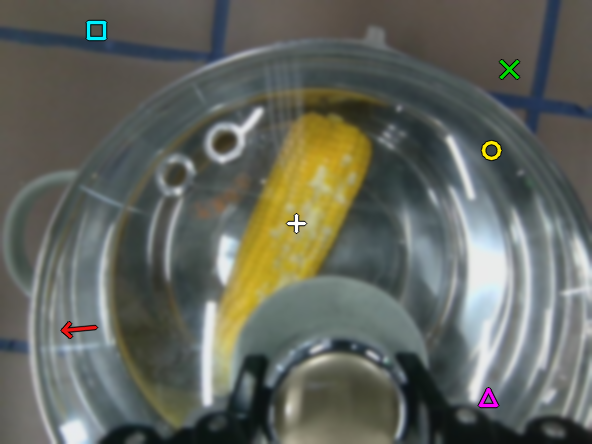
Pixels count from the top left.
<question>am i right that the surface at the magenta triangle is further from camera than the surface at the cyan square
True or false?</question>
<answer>false</answer>
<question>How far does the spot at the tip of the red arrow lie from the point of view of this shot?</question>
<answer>18.5 cm</answer>
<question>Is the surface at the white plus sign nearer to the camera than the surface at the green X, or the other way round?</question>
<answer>the surface at the white plus sign</answer>
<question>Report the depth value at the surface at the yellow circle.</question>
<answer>19.7 cm</answer>
